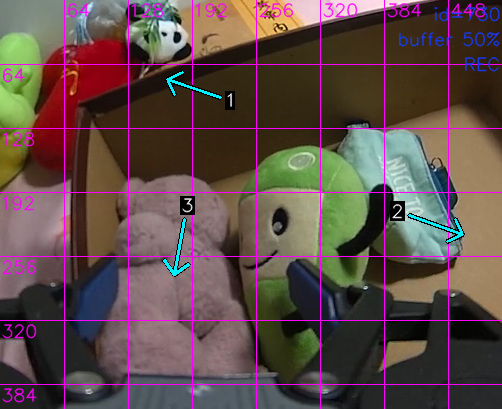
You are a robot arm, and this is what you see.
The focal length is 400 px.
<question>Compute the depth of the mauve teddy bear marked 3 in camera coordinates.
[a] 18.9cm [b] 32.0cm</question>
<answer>a</answer>
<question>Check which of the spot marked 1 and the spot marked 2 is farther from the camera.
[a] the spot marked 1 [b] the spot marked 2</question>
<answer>b</answer>
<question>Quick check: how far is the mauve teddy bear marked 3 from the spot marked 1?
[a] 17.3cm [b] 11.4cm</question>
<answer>b</answer>
